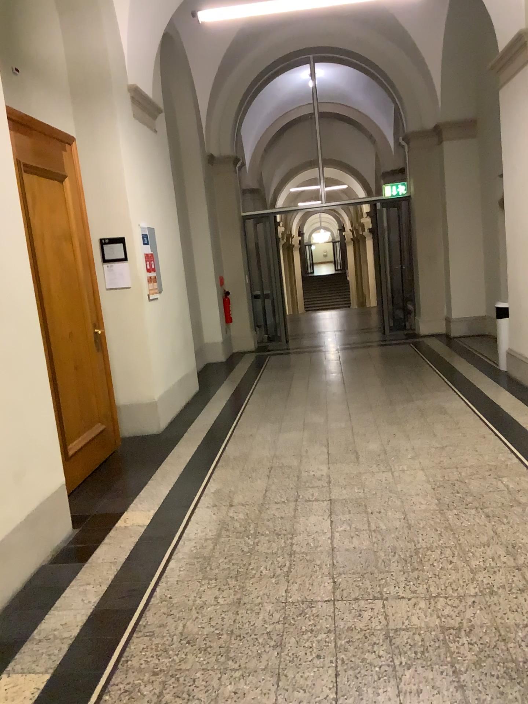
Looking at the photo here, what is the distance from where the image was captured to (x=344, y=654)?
2102 millimetres

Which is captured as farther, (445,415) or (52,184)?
(445,415)

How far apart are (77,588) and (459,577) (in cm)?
171

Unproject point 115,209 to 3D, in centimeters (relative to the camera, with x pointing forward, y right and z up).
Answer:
(494, -124, 114)

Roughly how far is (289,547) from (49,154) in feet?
9.80

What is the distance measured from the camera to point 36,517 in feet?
9.68

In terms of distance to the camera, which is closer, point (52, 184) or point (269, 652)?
point (269, 652)

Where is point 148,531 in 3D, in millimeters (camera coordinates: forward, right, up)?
(3236, -632, -1031)

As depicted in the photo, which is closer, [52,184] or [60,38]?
[52,184]

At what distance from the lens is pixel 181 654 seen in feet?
7.17

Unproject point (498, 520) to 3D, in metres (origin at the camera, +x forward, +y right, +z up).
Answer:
(2.94, 1.18, -0.88)

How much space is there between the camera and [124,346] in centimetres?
498

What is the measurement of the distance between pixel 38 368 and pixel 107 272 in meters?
2.00

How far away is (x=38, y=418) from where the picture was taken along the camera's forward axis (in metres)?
3.03

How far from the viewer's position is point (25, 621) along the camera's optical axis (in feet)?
8.09

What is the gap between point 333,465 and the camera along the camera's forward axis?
397cm

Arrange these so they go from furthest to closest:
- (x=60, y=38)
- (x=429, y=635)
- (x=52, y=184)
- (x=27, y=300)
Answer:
(x=60, y=38)
(x=52, y=184)
(x=27, y=300)
(x=429, y=635)

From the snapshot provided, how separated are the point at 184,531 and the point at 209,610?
79cm

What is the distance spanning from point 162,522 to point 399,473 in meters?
1.49

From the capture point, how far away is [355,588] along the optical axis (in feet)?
8.18

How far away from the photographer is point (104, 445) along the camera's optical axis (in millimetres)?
4492

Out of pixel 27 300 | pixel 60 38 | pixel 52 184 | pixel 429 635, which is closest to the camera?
pixel 429 635

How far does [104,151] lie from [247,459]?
2.87 meters
